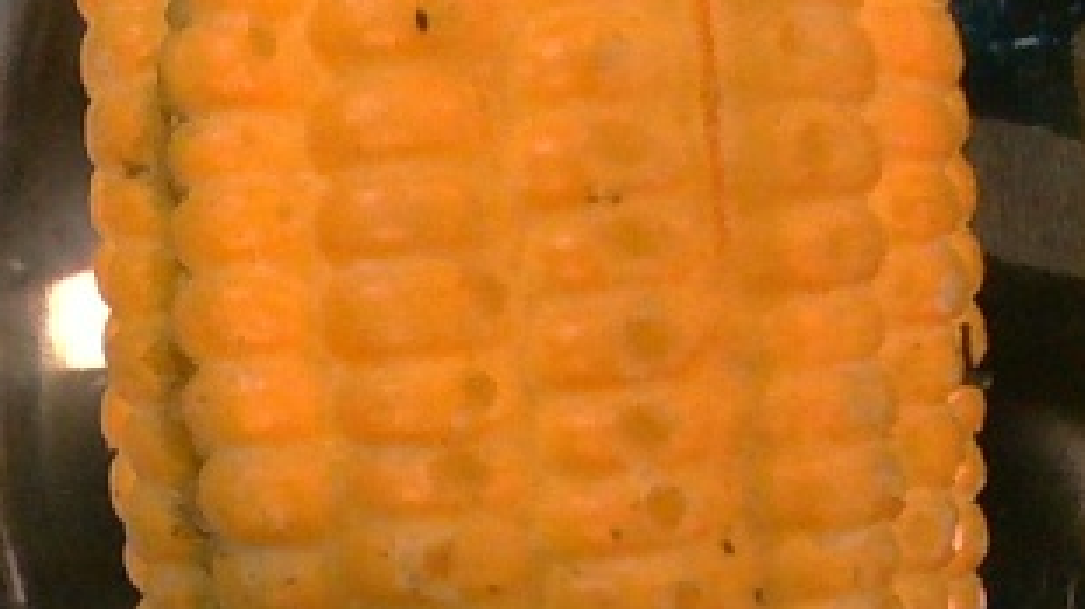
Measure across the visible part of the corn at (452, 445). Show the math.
Real span ≈ 4.4 cm
Edge pixels: (116, 450), (970, 439)
Apparent span = √((970 - 116)² + (450 - 439)²) = 854 px
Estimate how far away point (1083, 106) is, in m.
0.179
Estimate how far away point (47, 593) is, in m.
0.200
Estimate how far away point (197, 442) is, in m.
0.066
